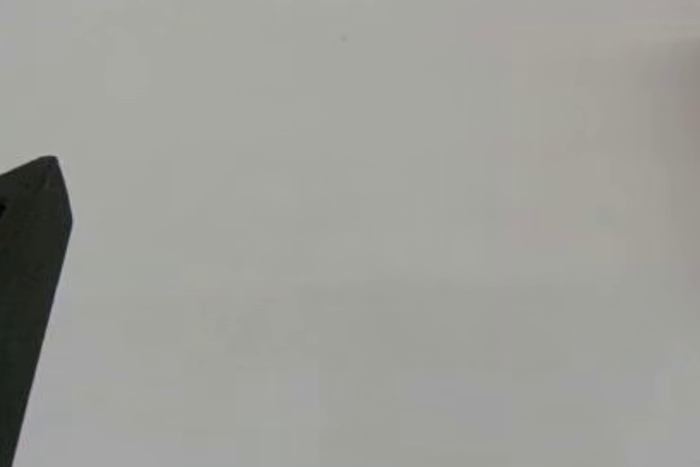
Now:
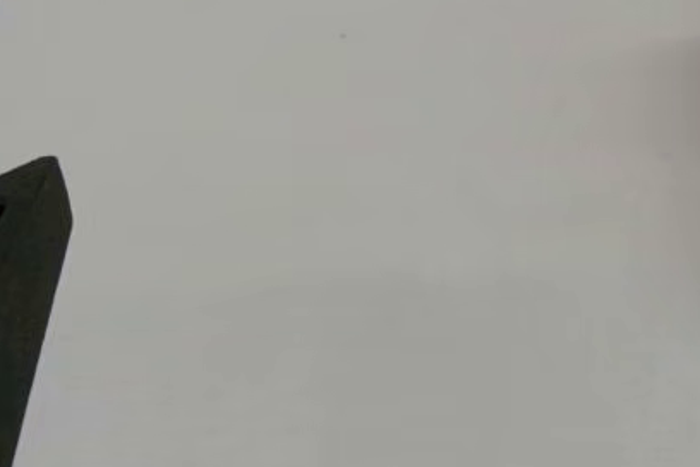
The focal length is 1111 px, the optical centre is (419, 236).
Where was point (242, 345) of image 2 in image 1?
[243, 346]
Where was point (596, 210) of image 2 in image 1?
[595, 211]
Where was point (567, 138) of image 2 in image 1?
[566, 140]
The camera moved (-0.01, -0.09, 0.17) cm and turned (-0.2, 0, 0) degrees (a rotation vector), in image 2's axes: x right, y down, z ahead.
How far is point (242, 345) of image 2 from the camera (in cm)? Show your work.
In image 1: (243, 346)
Lens distortion: small
Corrected for the turn = (243, 346) rotated by (0.2, 0, 0) degrees = (243, 342)
Disparity in y = 342 - 345 = -3 px, too small to triangulate
Depth by eye ~ 38.6 cm
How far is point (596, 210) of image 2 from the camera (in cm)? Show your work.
In image 1: (595, 211)
Lens distortion: small
Corrected for the turn = (595, 211) rotated by (0.2, 0, 0) degrees = (595, 207)
Disparity in y = 207 - 210 = -3 px, too small to triangulate
Depth by eye ~ 43.0 cm
